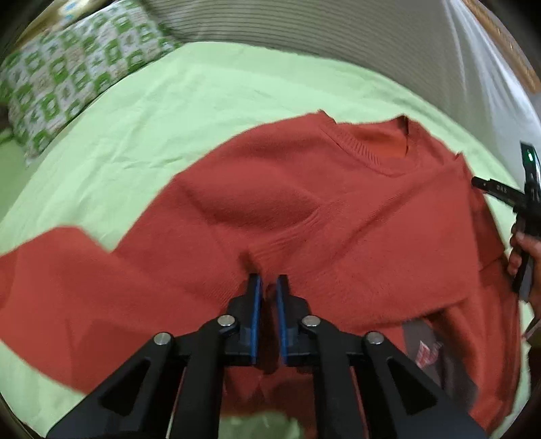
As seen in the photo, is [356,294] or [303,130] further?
[303,130]

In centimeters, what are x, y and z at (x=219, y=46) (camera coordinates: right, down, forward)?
(-10.5, -40.0, 33.6)

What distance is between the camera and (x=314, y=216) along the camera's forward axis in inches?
5.61

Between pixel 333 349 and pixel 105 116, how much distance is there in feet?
1.295

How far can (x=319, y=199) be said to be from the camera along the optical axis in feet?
0.489

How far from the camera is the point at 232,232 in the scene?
14.3 centimetres

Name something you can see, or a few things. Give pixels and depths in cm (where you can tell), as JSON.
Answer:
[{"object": "white cloth", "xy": [487, 61]}, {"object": "bed", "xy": [176, 111], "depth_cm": 24.7}]

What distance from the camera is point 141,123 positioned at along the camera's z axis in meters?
0.233

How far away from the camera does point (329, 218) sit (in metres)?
0.142

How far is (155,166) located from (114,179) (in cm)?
5.1

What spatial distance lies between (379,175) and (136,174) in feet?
0.803

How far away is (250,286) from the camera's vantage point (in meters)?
0.103

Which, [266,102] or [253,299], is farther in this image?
[266,102]

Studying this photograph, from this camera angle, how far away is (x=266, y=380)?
0.109m

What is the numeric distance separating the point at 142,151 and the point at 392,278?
0.921 feet

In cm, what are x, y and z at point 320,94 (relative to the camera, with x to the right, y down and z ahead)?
(9.0, -21.3, 28.8)

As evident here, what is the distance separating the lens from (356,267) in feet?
0.426

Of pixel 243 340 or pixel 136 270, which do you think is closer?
pixel 243 340
